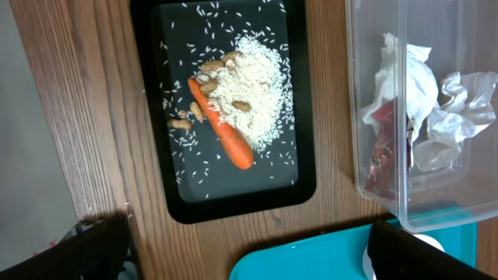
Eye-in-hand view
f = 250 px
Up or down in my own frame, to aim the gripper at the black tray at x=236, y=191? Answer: down
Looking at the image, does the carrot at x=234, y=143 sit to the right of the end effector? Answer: No.
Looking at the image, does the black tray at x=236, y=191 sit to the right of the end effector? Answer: No.
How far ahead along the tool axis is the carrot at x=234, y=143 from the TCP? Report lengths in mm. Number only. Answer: 205
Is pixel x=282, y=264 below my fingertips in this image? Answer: Yes.
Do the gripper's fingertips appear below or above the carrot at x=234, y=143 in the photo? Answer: Below.
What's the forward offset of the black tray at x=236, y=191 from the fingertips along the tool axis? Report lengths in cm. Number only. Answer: 20.8
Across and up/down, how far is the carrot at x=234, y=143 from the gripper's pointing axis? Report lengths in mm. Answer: left by 19, down by 67
